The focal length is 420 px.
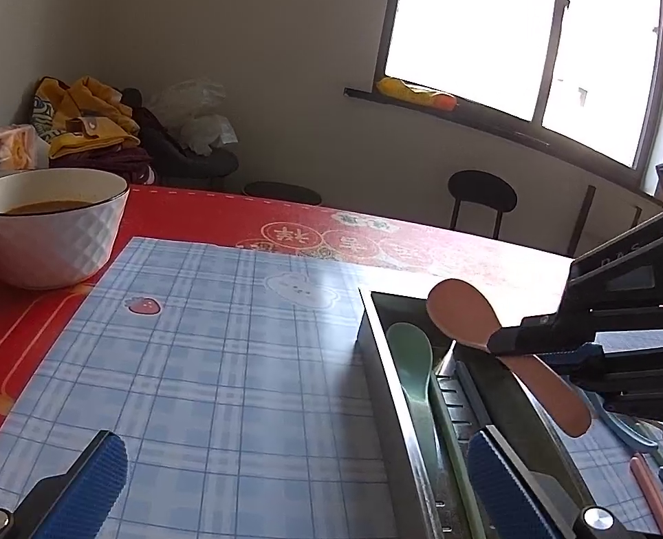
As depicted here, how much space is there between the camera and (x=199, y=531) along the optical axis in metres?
0.149

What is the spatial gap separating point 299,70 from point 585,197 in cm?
119.1

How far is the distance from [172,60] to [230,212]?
2.855 ft

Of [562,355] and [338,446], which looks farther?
[338,446]

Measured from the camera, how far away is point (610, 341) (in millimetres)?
427

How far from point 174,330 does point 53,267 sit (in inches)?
4.36

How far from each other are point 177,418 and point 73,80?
1.086 m

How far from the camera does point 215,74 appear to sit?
1.148 meters

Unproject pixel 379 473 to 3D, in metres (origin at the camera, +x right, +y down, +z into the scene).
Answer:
(0.027, 0.105, 0.202)

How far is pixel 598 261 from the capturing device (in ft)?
0.488

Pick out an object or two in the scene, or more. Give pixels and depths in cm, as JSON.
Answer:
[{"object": "plaid placemat", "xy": [215, 403], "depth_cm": 22.4}, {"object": "white ribbed bowl", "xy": [50, 228], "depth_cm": 25.2}]

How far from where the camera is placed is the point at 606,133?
154.2 cm

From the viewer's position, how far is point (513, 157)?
1.381m

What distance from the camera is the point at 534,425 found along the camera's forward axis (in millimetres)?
209

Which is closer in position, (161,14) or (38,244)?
(38,244)

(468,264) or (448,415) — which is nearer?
(448,415)

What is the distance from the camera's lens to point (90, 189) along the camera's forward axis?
0.356 m

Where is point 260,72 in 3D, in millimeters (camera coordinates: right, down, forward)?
(-201, -597, 1169)
